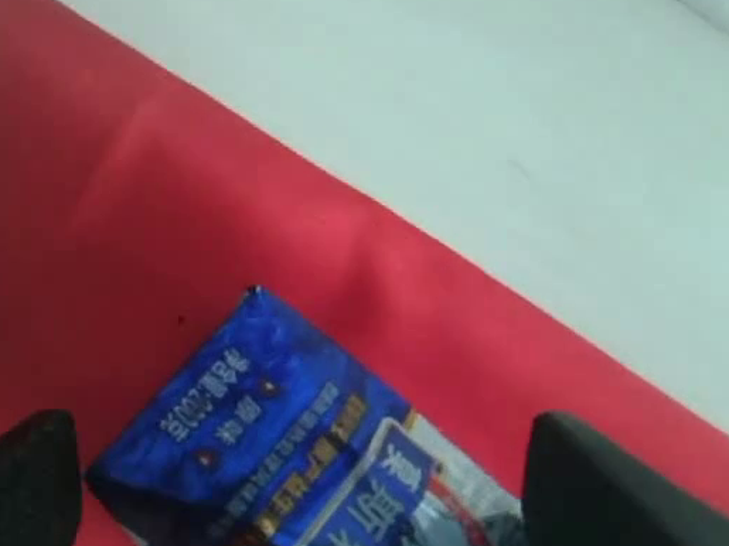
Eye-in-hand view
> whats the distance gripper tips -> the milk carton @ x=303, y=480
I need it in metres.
Something like 0.005 m.
